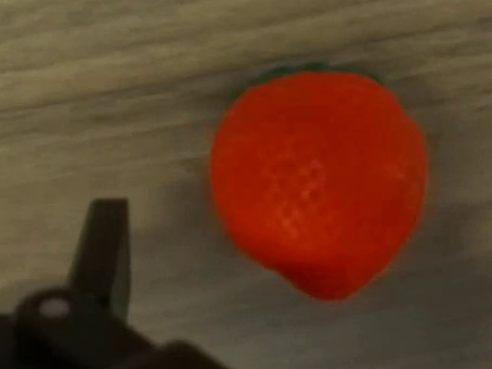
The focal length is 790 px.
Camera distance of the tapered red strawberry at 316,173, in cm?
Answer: 15.2 cm.
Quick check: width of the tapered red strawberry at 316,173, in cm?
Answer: Something like 4.4 cm.
